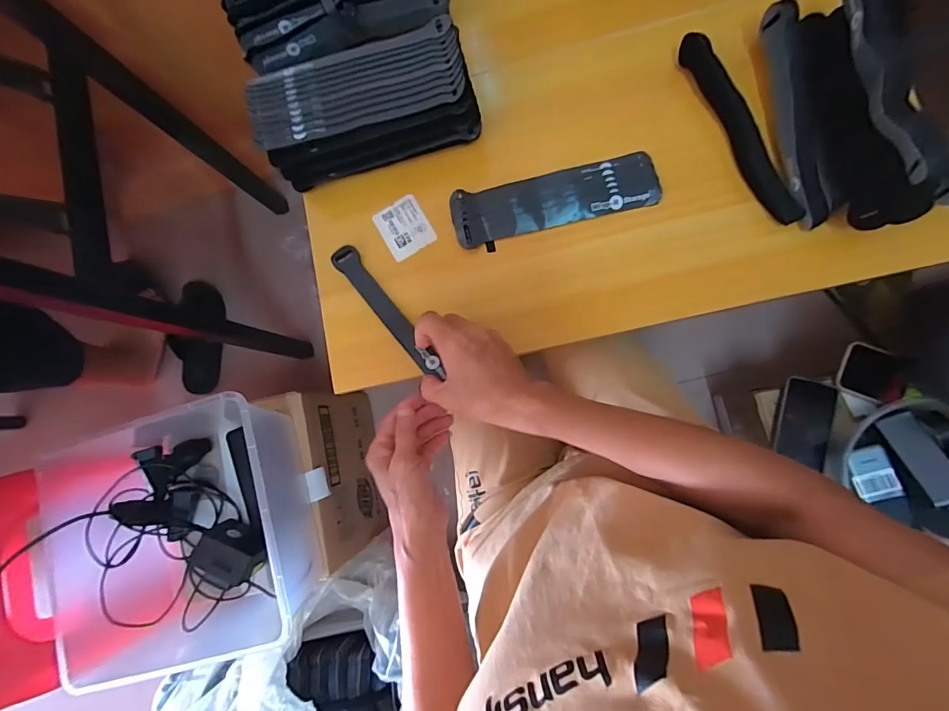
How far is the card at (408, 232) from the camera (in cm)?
45.4
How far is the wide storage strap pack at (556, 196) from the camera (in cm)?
42.8
